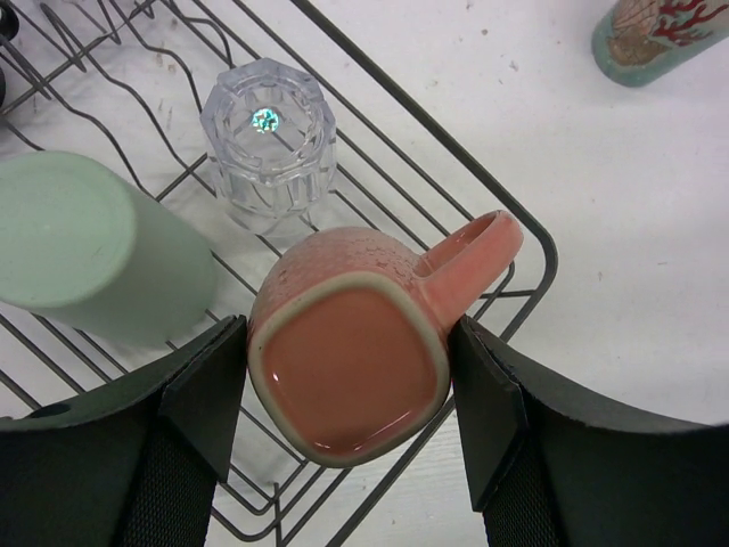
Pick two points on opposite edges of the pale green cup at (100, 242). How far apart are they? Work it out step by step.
Physical size ≈ 6.2 cm
Opposite edges: (71, 326), (123, 180)
Apparent size = √((123 - 71)² + (326 - 180)²) = 155 px
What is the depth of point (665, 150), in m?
0.396
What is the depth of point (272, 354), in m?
0.116
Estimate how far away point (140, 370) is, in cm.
9.9
